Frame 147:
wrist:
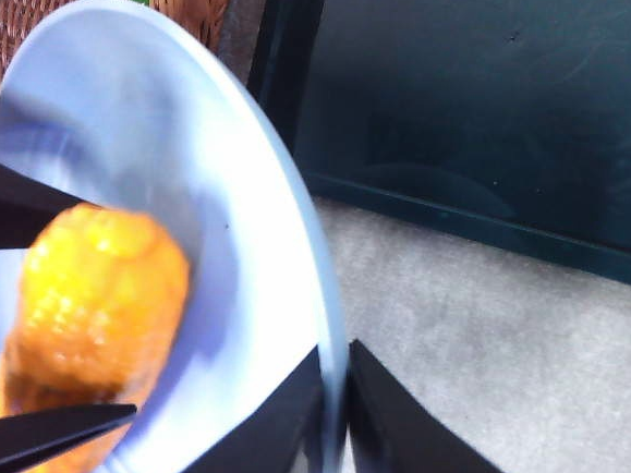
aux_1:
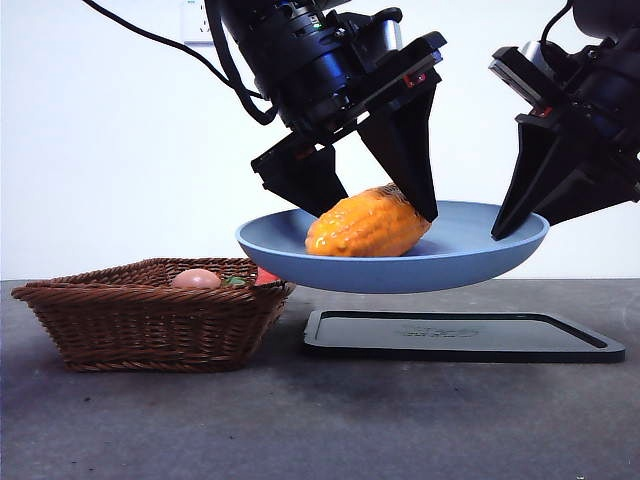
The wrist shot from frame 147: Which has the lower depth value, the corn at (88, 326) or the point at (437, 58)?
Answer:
the corn at (88, 326)
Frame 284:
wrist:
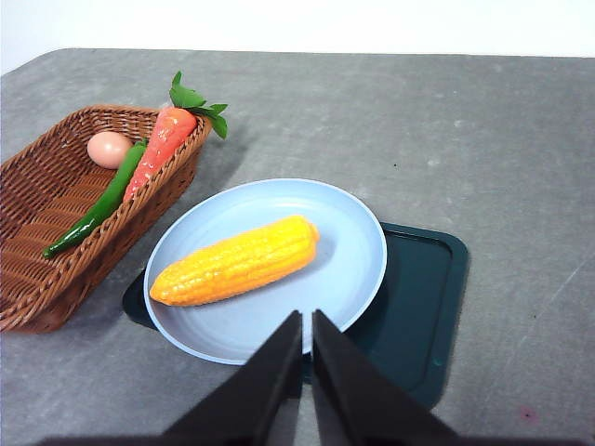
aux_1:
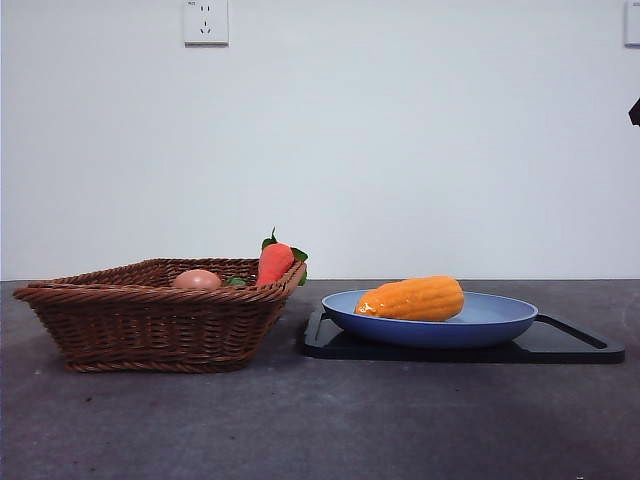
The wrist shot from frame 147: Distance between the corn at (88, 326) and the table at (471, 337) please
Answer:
5.7 inches
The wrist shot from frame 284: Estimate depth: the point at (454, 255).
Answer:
13.8 inches
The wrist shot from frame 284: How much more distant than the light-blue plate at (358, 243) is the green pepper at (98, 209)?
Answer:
2.5 inches
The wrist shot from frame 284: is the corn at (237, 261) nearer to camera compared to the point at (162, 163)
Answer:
yes
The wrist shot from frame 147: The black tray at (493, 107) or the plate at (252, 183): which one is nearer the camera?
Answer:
the plate
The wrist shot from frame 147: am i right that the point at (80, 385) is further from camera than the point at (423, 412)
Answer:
yes
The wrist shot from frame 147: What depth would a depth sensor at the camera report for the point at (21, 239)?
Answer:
6.5 inches
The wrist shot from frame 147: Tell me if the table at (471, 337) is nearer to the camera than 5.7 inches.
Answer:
no
